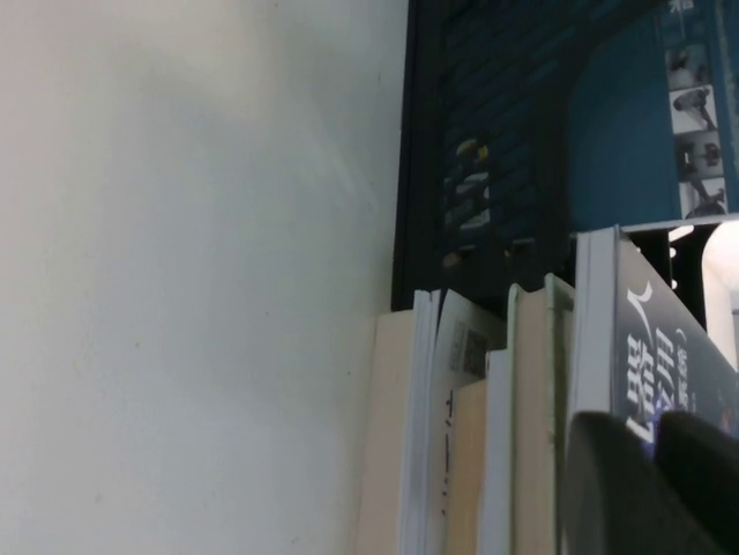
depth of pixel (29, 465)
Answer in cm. I'd say 23.4 centimetres.
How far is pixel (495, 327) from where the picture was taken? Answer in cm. I'd say 39.0 centimetres.
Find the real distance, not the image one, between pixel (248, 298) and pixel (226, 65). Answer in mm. roughly 114 millimetres
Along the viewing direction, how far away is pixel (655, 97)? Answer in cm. That's 35.2 centimetres.
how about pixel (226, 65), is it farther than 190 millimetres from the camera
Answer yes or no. yes
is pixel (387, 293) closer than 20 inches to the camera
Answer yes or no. yes
